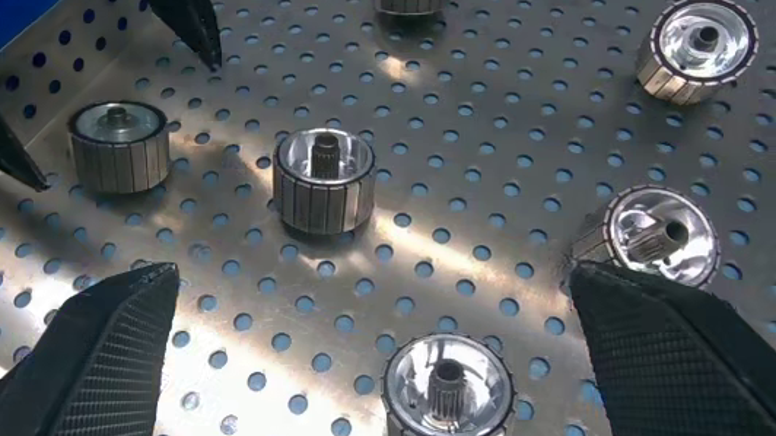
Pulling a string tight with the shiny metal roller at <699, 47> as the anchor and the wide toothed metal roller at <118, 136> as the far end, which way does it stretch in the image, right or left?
Left.
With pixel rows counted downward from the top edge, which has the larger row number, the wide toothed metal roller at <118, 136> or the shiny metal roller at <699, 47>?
The wide toothed metal roller.
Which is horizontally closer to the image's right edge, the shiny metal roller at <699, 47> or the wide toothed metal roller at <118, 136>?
The shiny metal roller.
